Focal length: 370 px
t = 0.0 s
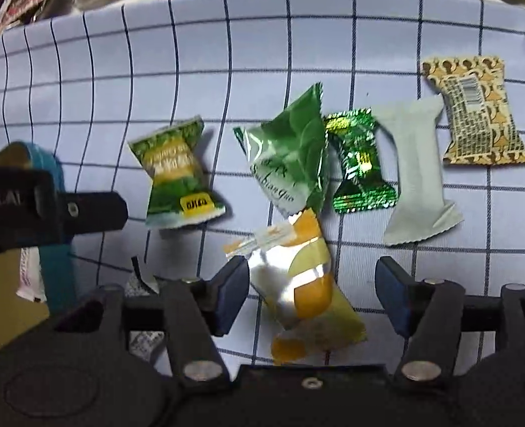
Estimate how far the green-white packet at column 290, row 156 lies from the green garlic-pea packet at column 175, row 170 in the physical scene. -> 7.2 centimeters.
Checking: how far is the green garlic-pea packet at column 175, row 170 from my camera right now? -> 21.7 centimeters.
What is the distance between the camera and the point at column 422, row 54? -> 20.1 centimeters.
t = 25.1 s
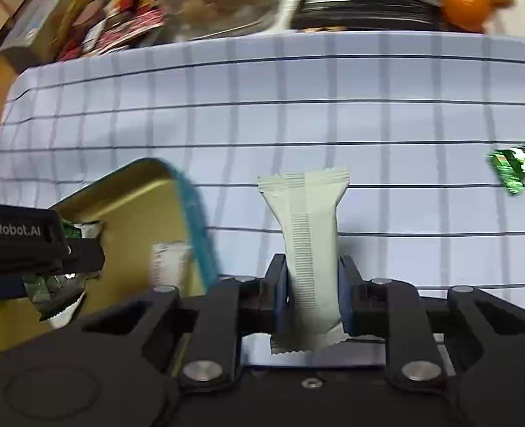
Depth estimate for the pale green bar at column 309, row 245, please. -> 14.3 centimeters.
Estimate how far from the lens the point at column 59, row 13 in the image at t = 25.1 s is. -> 42.7 centimeters.
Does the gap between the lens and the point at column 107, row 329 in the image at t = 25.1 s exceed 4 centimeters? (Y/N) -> Y.
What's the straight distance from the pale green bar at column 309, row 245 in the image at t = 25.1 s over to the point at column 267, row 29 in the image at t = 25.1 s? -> 28.8 centimeters.
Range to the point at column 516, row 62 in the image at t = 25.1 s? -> 22.5 centimeters.
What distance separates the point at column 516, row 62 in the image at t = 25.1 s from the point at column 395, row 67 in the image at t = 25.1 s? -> 10.3 centimeters.
